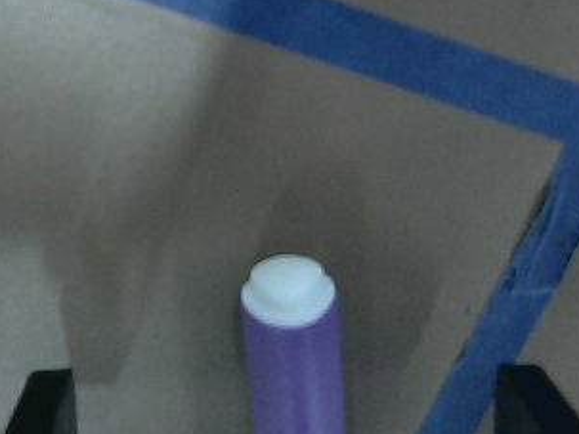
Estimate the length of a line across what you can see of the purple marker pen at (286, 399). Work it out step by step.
True span ≈ 1.5 cm
Edges: (252, 403), (342, 395)
Apparent span = sqrt((342 - 252)^2 + (403 - 395)^2) = 90 px
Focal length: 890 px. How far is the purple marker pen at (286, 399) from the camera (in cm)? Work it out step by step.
Depth = focal length * true span / apparent span = 890 * 1.5 / 90 = 14.8 cm
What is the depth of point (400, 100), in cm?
14.2
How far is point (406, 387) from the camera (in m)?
0.160
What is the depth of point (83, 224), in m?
0.148
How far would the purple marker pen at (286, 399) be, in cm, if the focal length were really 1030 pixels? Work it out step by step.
Depth = focal length * true span / apparent span = 1030 * 1.5 / 90 = 17.2 cm
